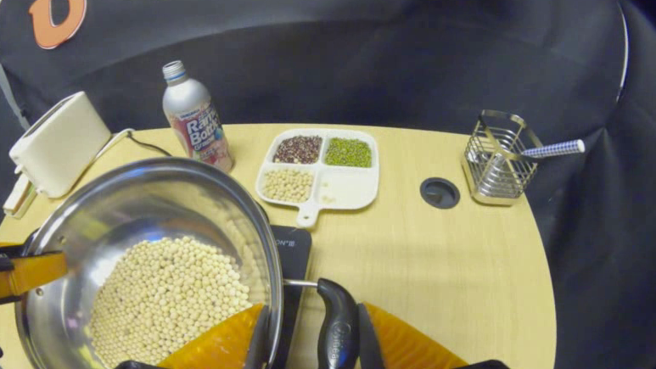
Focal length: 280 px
Kindly provide the distance between the cooktop located at 294,245 and the pot located at 145,205. Roughly is fine. Answer: 0.14 metres
Kindly provide the distance between the spot at 100,166 and the spot at 153,218. Roughly is fine. Answer: 0.40 metres
Kindly provide the distance between the spot at 272,339 and the spot at 349,219. Roughly is fine. Answer: 0.21 metres
Kindly provide the distance between the spot at 367,207 and the spot at 528,304. Roughly is fine. Answer: 0.23 metres
distance camera the cooktop located at 294,245
Roughly is fine. Answer: 0.24 metres
